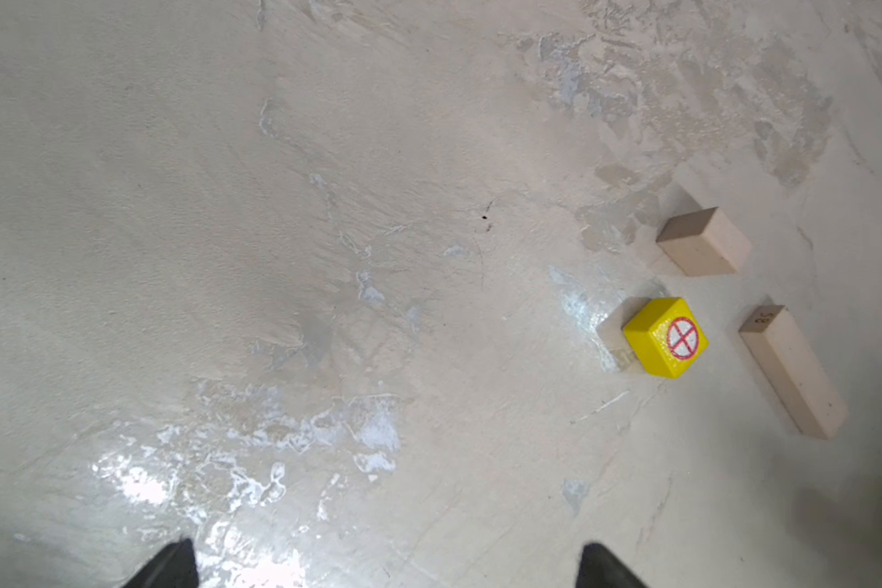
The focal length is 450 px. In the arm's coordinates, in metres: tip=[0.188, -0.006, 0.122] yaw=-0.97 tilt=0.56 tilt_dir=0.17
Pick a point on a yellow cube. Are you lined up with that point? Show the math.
Yellow cube: at (662, 334)
Spot straight below the gripper: (318, 395)
Error right in the picture ≈ 0.175 m
Error up in the picture ≈ 0.023 m
Picture right, in the arm's axes = (cos(yaw), sin(yaw)) = (cos(-0.97), sin(-0.97)) = (0.565, -0.825)
Picture up, in the arm's axes = (-sin(yaw), cos(yaw)) = (0.825, 0.565)
Move = error right · picture right + error up · picture up = 0.175 · (0.565, -0.825) + 0.023 · (0.825, 0.565) = (0.118, -0.131) m
Goal = tip + move = (0.188, -0.006) + (0.118, -0.131) = (0.306, -0.137) m
Distance to move = √(0.118² + (-0.131)²) = 0.176 m
Lined up (within 0.02 m)? 0.176 ≥ 0.02, so no
